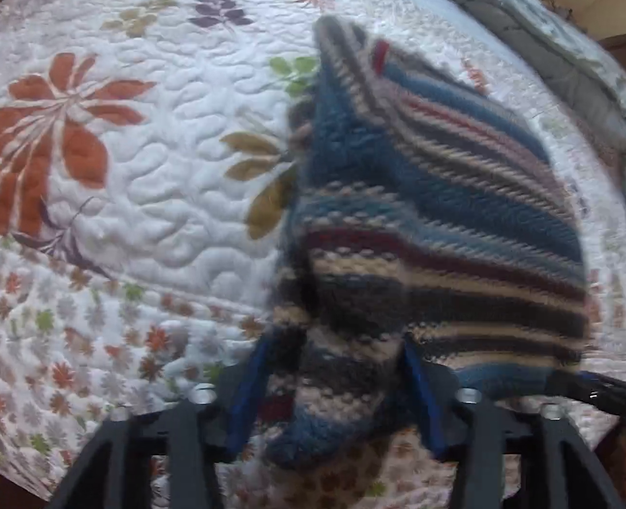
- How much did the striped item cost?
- Can't tell from the photo
- Which is nearer to us in this shot, the floral quilted bed seen at column 117, row 175 or the spot at pixel column 294, row 100? Answer in JSON.
- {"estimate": "floral quilted bed seen at column 117, row 175"}
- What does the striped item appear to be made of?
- Knitted yarn
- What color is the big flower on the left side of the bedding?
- Rusty orange
